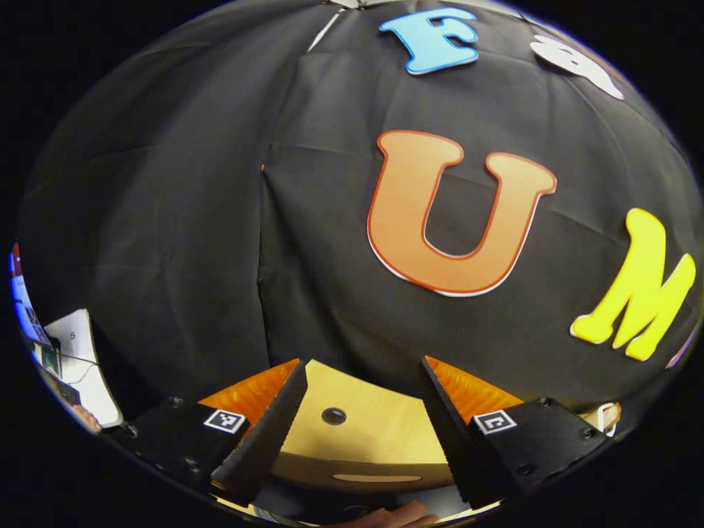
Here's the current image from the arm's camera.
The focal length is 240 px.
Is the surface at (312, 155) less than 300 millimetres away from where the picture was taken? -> no
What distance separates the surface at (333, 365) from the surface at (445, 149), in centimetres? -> 63.6
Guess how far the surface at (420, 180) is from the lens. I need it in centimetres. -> 34.6
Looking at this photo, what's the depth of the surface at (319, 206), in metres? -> 0.444
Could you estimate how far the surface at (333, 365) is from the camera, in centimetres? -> 59.3
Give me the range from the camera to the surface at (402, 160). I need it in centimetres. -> 35.5
